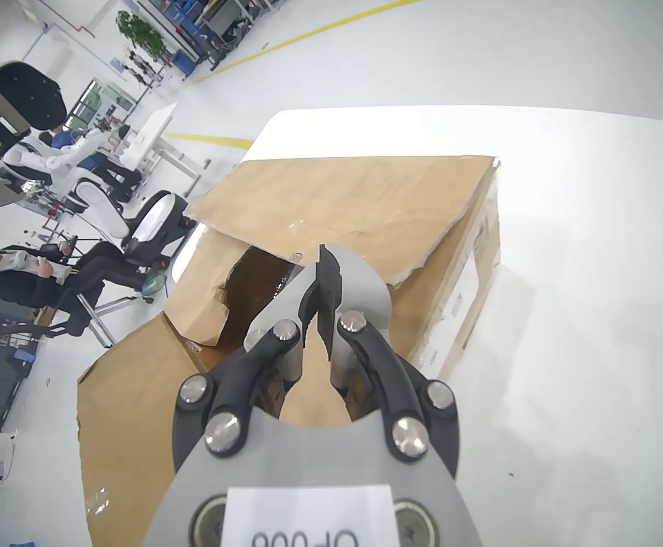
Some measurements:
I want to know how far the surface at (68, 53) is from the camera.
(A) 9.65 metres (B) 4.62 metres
B

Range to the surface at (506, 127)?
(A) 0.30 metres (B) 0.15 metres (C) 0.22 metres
A

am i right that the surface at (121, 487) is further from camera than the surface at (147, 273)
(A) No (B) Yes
A

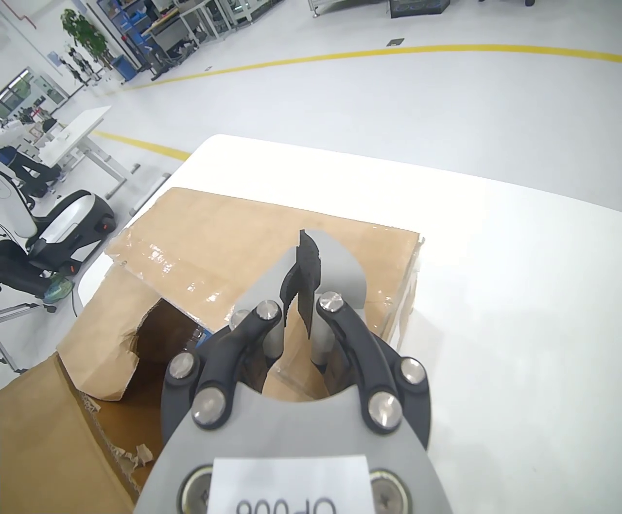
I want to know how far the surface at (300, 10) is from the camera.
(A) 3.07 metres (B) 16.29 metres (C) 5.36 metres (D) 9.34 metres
A

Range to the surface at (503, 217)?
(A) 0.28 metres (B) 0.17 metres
A

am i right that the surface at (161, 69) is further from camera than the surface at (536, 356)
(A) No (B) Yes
B

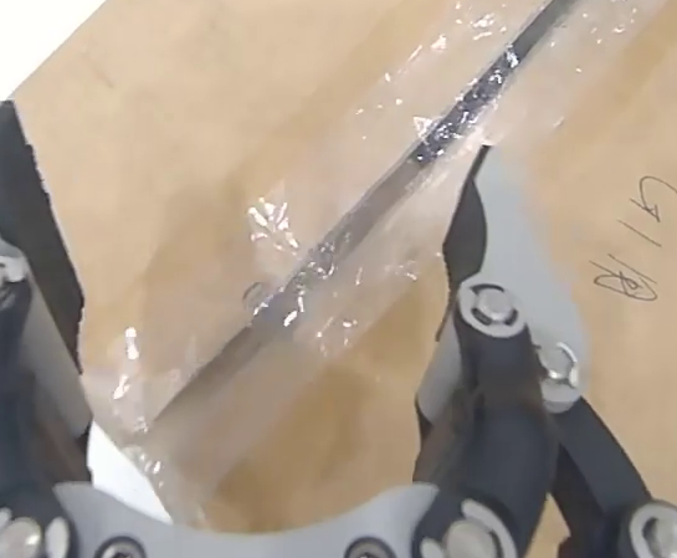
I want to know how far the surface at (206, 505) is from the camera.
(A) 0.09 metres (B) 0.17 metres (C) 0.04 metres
B

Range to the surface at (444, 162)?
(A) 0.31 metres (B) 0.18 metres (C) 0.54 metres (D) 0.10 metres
B

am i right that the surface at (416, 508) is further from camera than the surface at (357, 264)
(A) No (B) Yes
A

